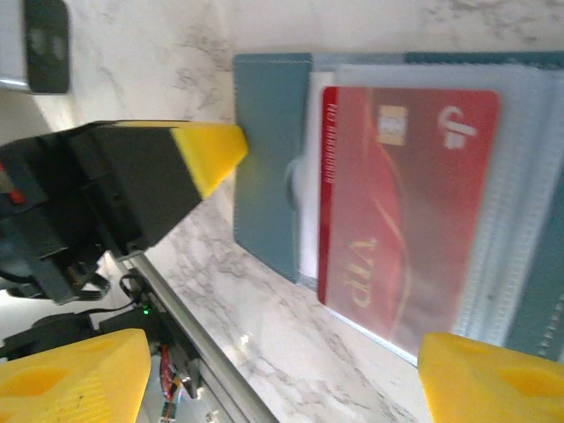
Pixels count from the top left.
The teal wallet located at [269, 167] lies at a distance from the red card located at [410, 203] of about 8.3 centimeters.
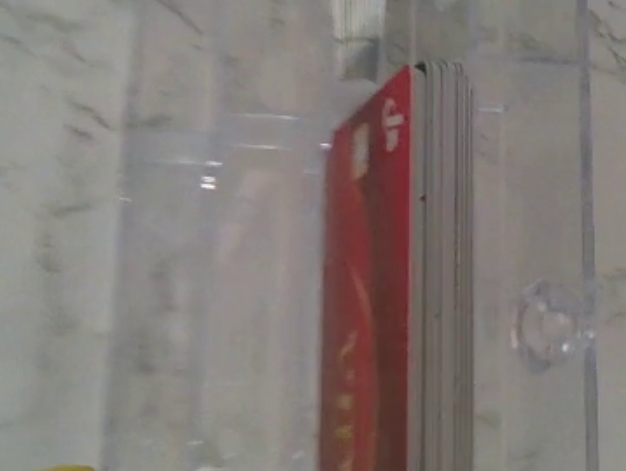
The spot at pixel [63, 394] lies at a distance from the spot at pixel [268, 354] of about 5.9 centimeters.
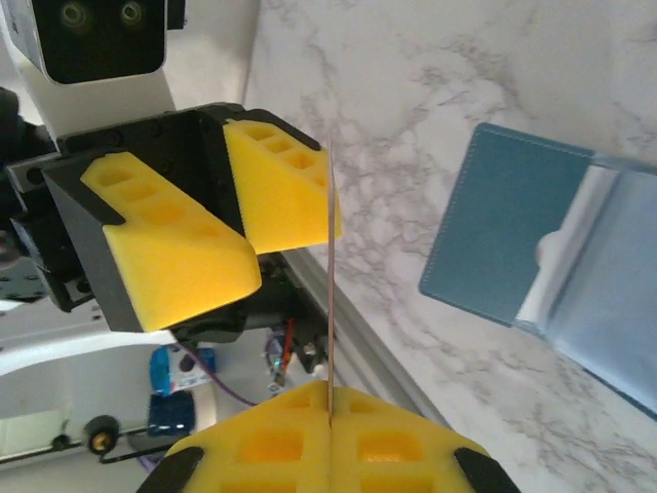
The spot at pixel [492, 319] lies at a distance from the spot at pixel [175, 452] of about 23.3 centimeters.
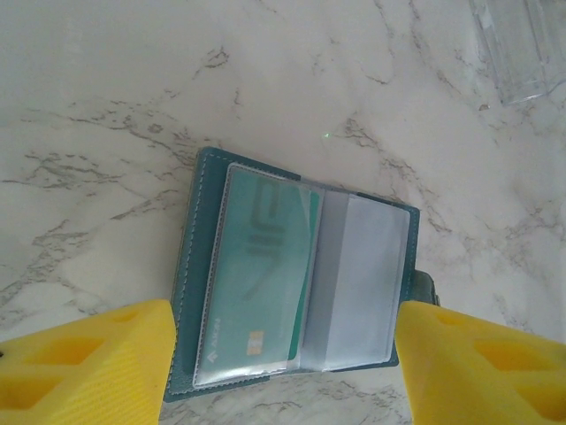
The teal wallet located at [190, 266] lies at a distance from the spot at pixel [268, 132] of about 7.7 centimeters.
